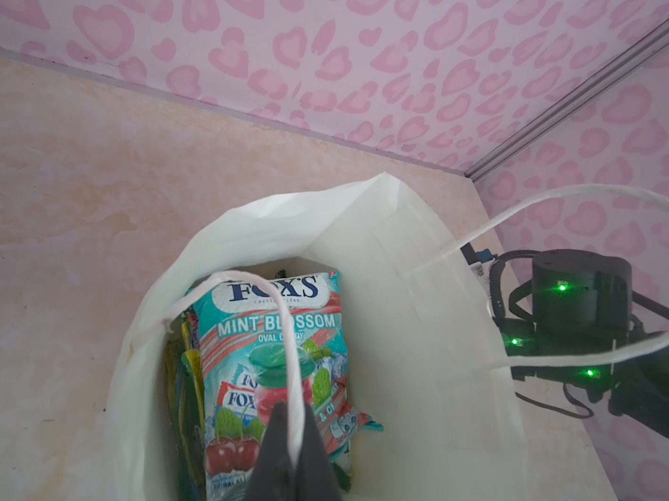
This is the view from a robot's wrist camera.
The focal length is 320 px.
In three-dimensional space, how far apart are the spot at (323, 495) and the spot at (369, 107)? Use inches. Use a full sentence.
The estimated distance from the spot at (369, 107) to the spot at (323, 495) is 27in.
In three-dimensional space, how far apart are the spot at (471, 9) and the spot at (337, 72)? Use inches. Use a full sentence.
The estimated distance from the spot at (337, 72) to the spot at (471, 9) is 9in.
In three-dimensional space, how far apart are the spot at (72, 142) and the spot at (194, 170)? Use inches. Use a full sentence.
The estimated distance from the spot at (194, 170) to the spot at (72, 142) is 6in.
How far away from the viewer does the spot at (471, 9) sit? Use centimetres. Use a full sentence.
Along the camera's viewing axis, the spot at (471, 9) is 54cm out.
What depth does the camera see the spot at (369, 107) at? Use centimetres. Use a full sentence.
The spot at (369, 107) is at a depth of 65cm.
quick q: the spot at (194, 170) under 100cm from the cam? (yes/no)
yes
